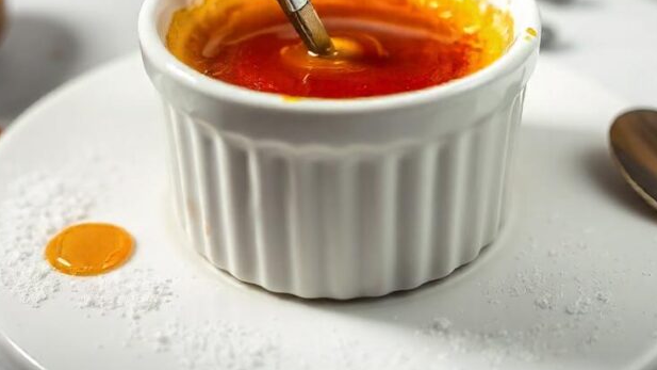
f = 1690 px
how long is the thing, the orange sugar drop on plate seen at column 88, row 248
Roughly is fine.

Around 21 millimeters.

Which is farther away in this picture, the crème brûlée seen at column 359, row 27 or the white ramekin seen at column 342, row 149?

The crème brûlée.

Q: distance between the orange sugar drop on plate seen at column 88, row 248 and the white ramekin seen at column 342, row 149? Roughly is fine.

Around 68 millimeters.

